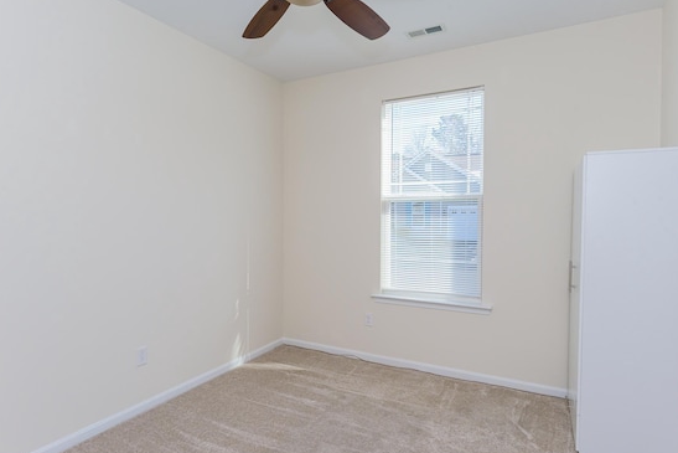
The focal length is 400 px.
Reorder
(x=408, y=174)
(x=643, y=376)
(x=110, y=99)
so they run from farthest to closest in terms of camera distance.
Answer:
1. (x=408, y=174)
2. (x=110, y=99)
3. (x=643, y=376)

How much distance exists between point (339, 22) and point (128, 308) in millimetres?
2433

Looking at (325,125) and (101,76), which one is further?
(325,125)

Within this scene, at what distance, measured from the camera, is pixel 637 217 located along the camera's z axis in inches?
82.3

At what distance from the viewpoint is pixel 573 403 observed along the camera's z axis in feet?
8.34

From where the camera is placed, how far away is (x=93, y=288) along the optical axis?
2.44 m

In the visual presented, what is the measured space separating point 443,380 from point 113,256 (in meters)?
2.64

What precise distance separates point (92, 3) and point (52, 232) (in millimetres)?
1392

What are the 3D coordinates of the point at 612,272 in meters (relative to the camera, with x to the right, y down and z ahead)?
(1.45, 0.24, 2.14)

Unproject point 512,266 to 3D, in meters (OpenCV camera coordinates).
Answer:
(1.35, 0.31, 3.14)

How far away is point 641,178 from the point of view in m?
2.08

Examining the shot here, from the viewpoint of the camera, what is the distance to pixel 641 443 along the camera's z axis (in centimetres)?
210

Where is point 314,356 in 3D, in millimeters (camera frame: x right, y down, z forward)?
(-236, 1234, 3817)

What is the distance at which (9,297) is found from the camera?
2044mm

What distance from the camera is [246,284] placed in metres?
3.67

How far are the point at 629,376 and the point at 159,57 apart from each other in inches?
137

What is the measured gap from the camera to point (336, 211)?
3869mm

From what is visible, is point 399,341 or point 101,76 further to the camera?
point 399,341

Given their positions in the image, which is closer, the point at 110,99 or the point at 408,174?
the point at 110,99

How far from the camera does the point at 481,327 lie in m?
3.25

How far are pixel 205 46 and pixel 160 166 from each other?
108 cm

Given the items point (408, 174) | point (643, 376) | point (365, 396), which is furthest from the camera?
point (408, 174)

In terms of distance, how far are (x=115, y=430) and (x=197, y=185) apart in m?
1.74
